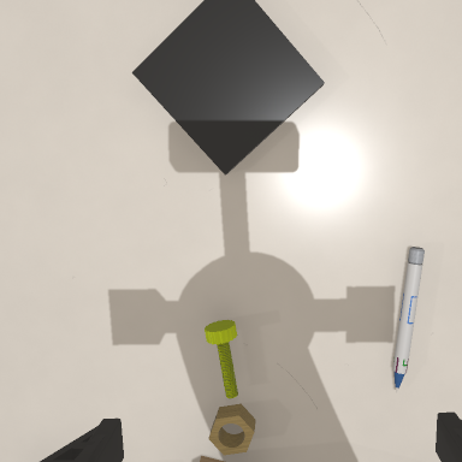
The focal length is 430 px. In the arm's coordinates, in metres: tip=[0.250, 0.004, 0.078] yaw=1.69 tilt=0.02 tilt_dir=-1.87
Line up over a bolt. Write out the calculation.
Bolt: pixel (221, 337)
Going straight down, the gripper lands at: (281, 308)
Gap right in the image: about -0.036 m
Gap up in the image: about -0.012 m
Image right, in the arm's axes = (cos(yaw), sin(yaw)) = (cos(1.69), sin(1.69)) = (-0.119, 0.993)
Image up, in the arm's axes = (-sin(yaw), cos(yaw)) = (-0.993, -0.119)
Move = gap right * image right + gap up * image up = -0.036 * (-0.119, 0.993) + (-0.012) * (-0.993, -0.119) = (0.016, -0.034) m
Goal = tip + move = (0.250, 0.004) + (0.016, -0.034) = (0.266, -0.030) m
Length of the move = sqrt(0.016^2 + (-0.034)^2) = 0.038 m
Lined up before moving (within 0.02 m)? 0.038 >= 0.02, so no
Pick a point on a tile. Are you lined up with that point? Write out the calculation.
Tile: pixel (227, 78)
Going straight down, the gripper lands at: (281, 308)
Gap right in the image: about -0.029 m
Gap up in the image: about 0.137 m
Image right, in the arm's axes = (cos(yaw), sin(yaw)) = (cos(1.69), sin(1.69)) = (-0.119, 0.993)
Image up, in the arm's axes = (-sin(yaw), cos(yaw)) = (-0.993, -0.119)
Move = gap right * image right + gap up * image up = -0.029 * (-0.119, 0.993) + 0.137 * (-0.993, -0.119) = (-0.133, -0.045) m
Goal = tip + move = (0.250, 0.004) + (-0.133, -0.045) = (0.117, -0.041) m
Length of the move = sqrt((-0.133)^2 + (-0.045)^2) = 0.140 m
Lined up (within 0.02 m)? 0.140 >= 0.02, so no
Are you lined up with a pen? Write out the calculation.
Pen: pixel (408, 314)
Going straight down, the gripper lands at: (281, 308)
Gap right in the image: about 0.077 m
Gap up in the image: about -0.002 m
Image right, in the arm's axes = (cos(yaw), sin(yaw)) = (cos(1.69), sin(1.69)) = (-0.119, 0.993)
Image up, in the arm's axes = (-sin(yaw), cos(yaw)) = (-0.993, -0.119)
Move = gap right * image right + gap up * image up = 0.077 * (-0.119, 0.993) + (-0.002) * (-0.993, -0.119) = (-0.007, 0.077) m
Goal = tip + move = (0.250, 0.004) + (-0.007, 0.077) = (0.243, 0.081) m
Length of the move = sqrt((-0.007)^2 + 0.077^2) = 0.077 m
Lined up (within 0.02 m)? 0.077 >= 0.02, so no
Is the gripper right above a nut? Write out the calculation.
Nut: pixel (230, 439)
Going straight down, the gripper lands at: (281, 308)
Gap right in the image: about -0.035 m
Gap up in the image: about -0.088 m
Image right, in the arm's axes = (cos(yaw), sin(yaw)) = (cos(1.69), sin(1.69)) = (-0.119, 0.993)
Image up, in the arm's axes = (-sin(yaw), cos(yaw)) = (-0.993, -0.119)
Move = gap right * image right + gap up * image up = -0.035 * (-0.119, 0.993) + (-0.088) * (-0.993, -0.119) = (0.092, -0.024) m
Goal = tip + move = (0.250, 0.004) + (0.092, -0.024) = (0.342, -0.020) m
Length of the move = sqrt(0.092^2 + (-0.024)^2) = 0.095 m
Lined up (within 0.02 m)? 0.095 >= 0.02, so no
